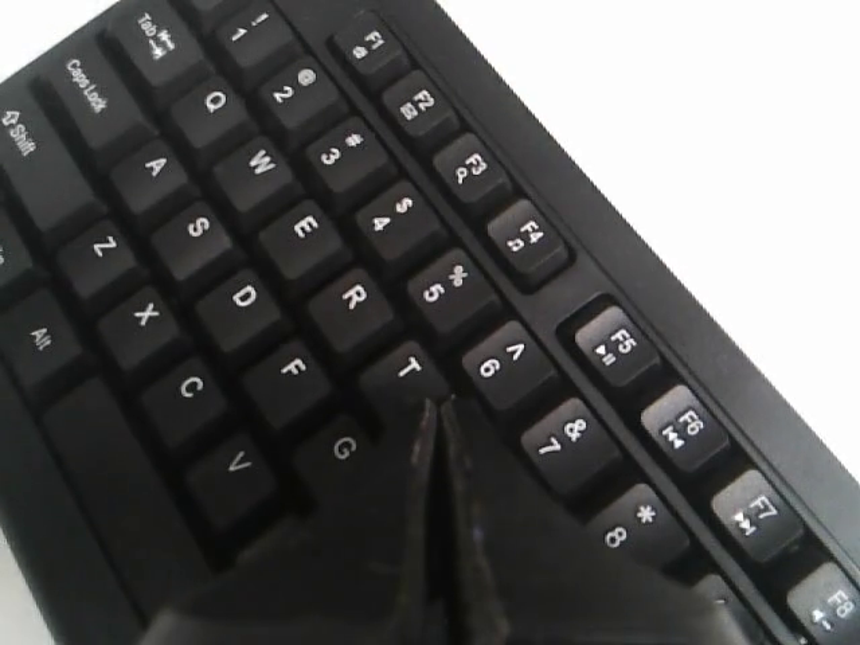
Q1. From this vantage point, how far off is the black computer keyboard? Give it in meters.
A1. 0.146 m.

